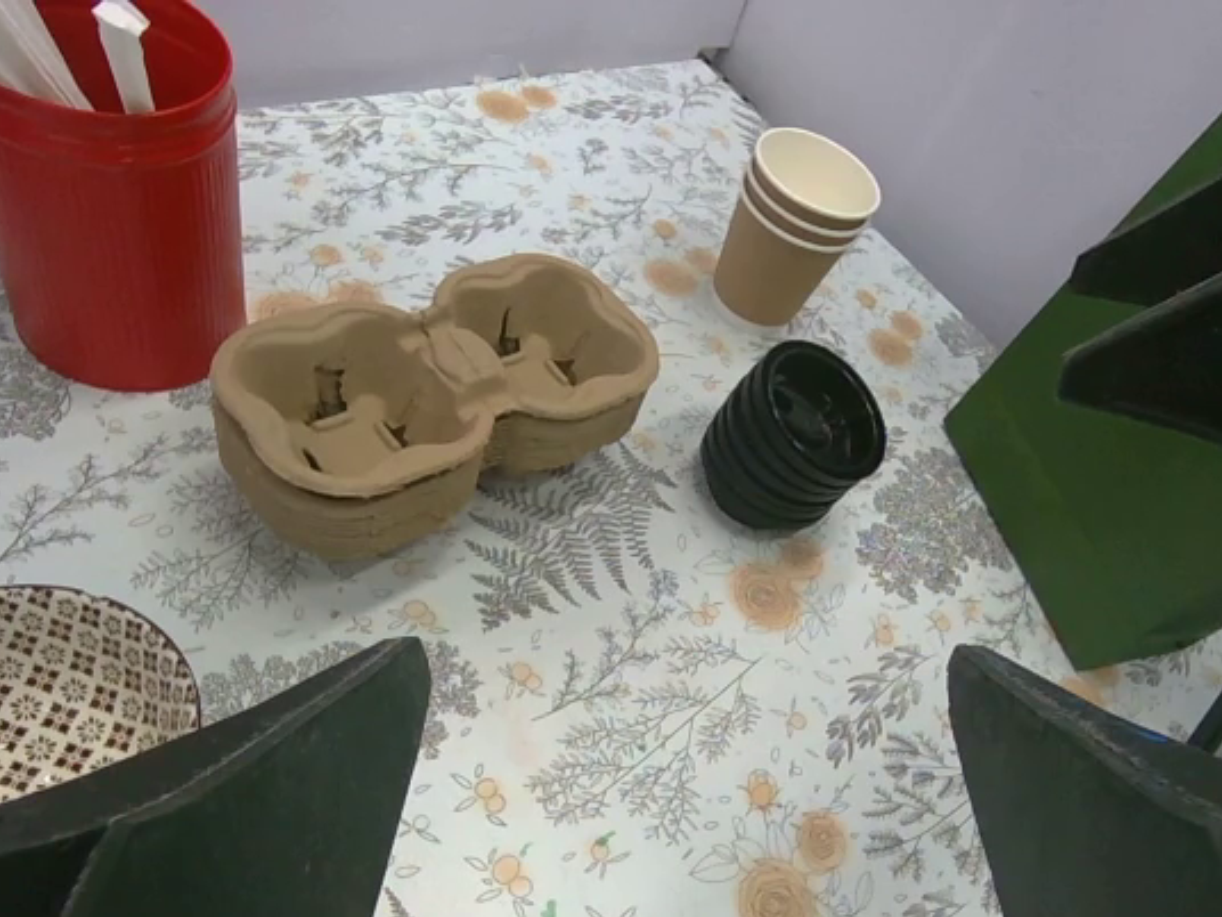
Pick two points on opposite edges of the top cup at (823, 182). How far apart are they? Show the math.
True size ≈ 8.6 cm
Endpoints: (755, 149), (876, 209)
Size in pixels = √((876 - 755)² + (209 - 149)²) = 135 px
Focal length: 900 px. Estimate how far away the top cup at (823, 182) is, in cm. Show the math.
Depth = focal length · true size / size in pixels = 900 · 8.6 / 135 = 57.3 cm
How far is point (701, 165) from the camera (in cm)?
74.4
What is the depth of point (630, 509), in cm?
51.7
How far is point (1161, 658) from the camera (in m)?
0.61
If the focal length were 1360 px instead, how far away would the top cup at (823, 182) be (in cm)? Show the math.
Depth = focal length · true size / size in pixels = 1360 · 8.6 / 135 = 86.6 cm
